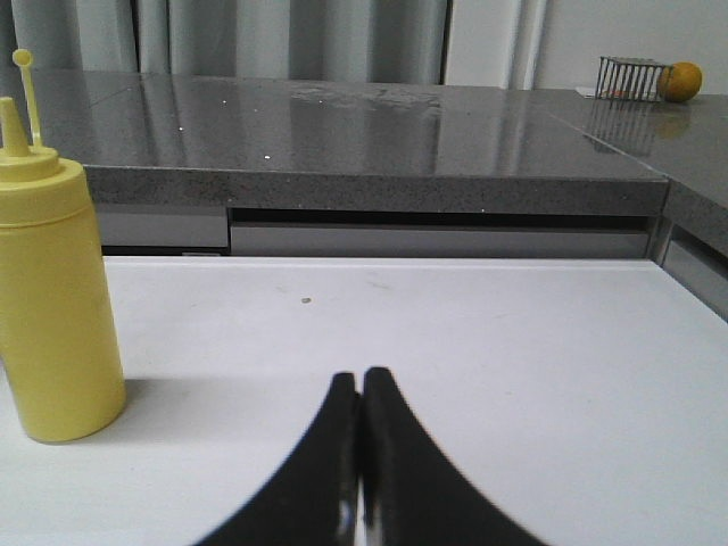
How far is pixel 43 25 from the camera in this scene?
1.05m

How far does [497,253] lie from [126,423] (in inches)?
16.13

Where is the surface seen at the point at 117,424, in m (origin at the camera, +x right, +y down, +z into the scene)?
(-0.154, 0.105, 0.359)

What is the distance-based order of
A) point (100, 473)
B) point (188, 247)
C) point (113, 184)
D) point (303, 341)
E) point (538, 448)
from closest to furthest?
1. point (100, 473)
2. point (538, 448)
3. point (303, 341)
4. point (113, 184)
5. point (188, 247)

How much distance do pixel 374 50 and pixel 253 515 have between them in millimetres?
1119

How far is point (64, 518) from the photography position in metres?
0.29

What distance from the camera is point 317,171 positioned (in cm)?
55.3

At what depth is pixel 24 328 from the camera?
0.31m

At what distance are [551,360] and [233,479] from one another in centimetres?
25.7

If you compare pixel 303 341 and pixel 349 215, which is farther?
pixel 349 215

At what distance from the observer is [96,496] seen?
0.31 m

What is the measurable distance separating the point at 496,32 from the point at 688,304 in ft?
2.38

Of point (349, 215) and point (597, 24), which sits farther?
point (597, 24)

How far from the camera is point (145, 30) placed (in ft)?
3.43

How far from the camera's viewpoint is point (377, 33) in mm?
1083

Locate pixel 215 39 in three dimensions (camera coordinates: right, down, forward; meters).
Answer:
(-0.281, -0.427, 1.092)

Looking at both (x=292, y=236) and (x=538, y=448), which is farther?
(x=292, y=236)

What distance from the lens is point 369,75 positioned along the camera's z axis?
43.73 inches

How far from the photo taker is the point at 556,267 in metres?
0.59

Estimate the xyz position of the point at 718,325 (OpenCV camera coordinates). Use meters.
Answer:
(0.317, 0.058, 0.501)

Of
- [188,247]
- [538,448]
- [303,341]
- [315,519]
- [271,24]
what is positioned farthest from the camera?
[271,24]

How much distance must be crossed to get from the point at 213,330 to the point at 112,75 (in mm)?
757

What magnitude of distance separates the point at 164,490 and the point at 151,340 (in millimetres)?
157
